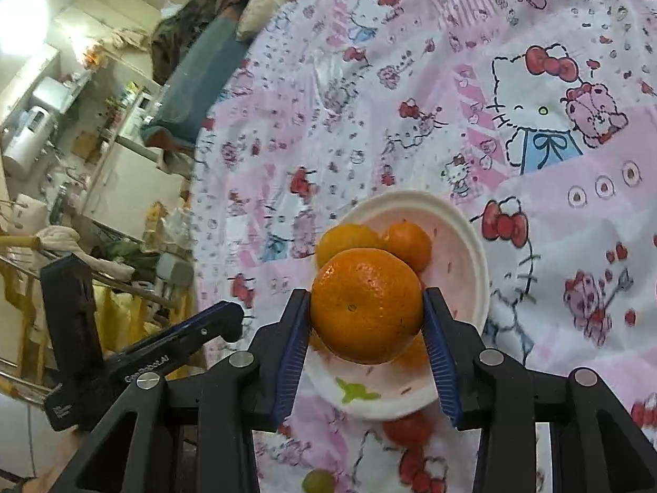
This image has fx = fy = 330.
Cutting a taut straight cable from the camera to each object, which object, the tangerine at [345, 236] or the orange at [366, 305], gets the longer cable?
1: the tangerine 2: the orange
Answer:
1
If the gripper is at the image centre, which way, right or left, must it move in the image to reach the patterned cloth at [579, 60]?
1: right 2: left
Answer:
1
